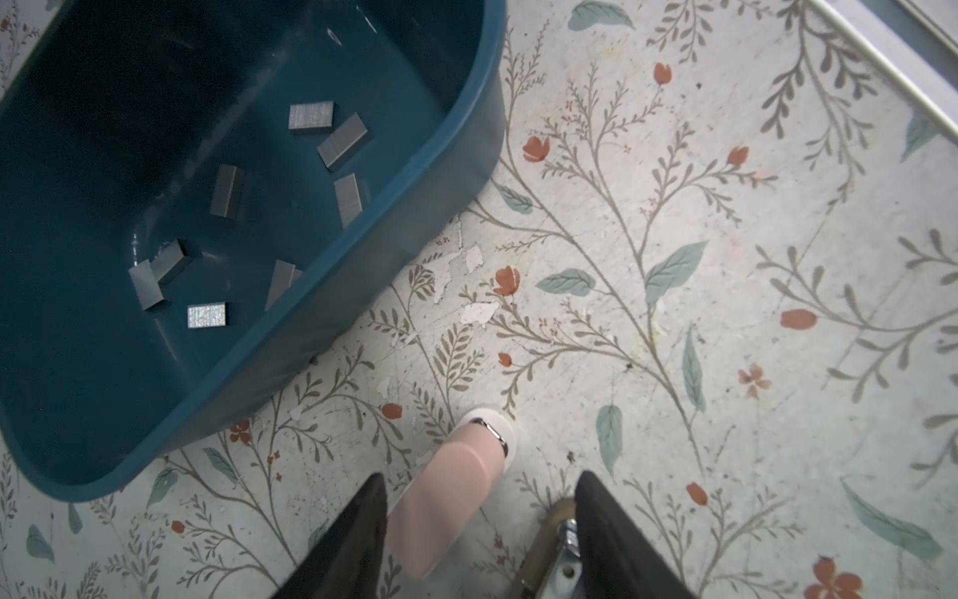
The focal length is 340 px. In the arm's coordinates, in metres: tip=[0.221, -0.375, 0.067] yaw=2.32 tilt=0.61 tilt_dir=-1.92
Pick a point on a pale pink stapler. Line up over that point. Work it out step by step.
Pale pink stapler: at (446, 498)
Going straight down, the gripper lands at: (513, 436)
Offset right in the image ≈ -0.015 m
Offset up in the image ≈ -0.010 m
Image right, in the arm's axes = (cos(yaw), sin(yaw)) = (cos(2.32), sin(2.32)) = (-0.681, 0.732)
Image up, in the arm's axes = (-sin(yaw), cos(yaw)) = (-0.732, -0.681)
Move = offset right * image right + offset up * image up = -0.015 * (-0.681, 0.732) + (-0.010) * (-0.732, -0.681) = (0.018, -0.004) m
Goal = tip + move = (0.221, -0.375) + (0.018, -0.004) = (0.239, -0.379) m
Distance to move = sqrt(0.018^2 + (-0.004)^2) = 0.018 m
Already lined up (within 0.02 m)? 0.018 < 0.02, so yes
